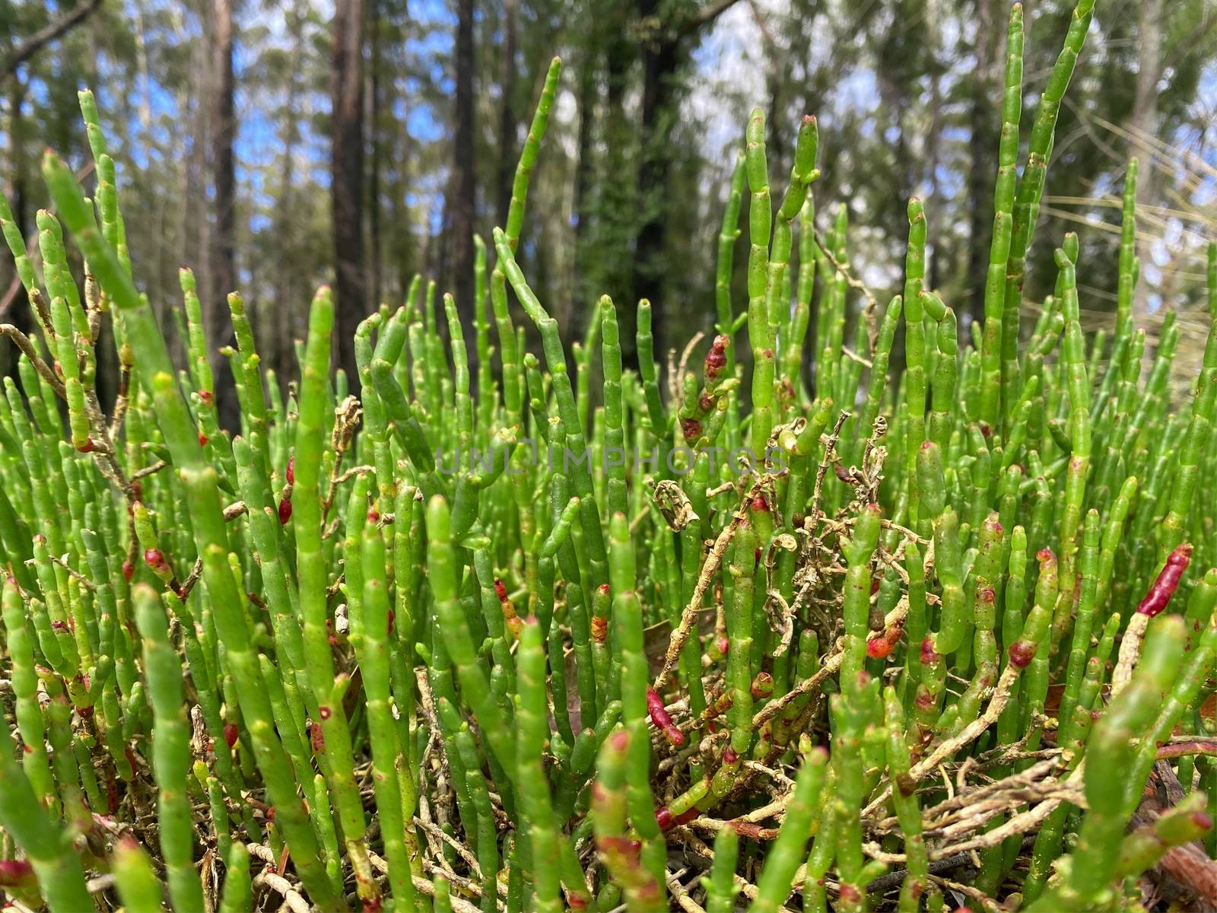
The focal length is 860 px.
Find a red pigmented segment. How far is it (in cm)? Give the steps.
Location: (1166, 582)
Edge pixels: (1147, 614), (1188, 545)
Size in pixels = √((1188 - 1147)² + (614 - 545)²) = 80 px
Actual size ≈ 1.2 cm
Distance from the camera = focal length × actual size / size in pixels = 860 × 1.2 / 80 = 12.9 cm
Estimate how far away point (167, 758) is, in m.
0.110
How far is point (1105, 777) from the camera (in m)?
0.105
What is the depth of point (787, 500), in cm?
14.2
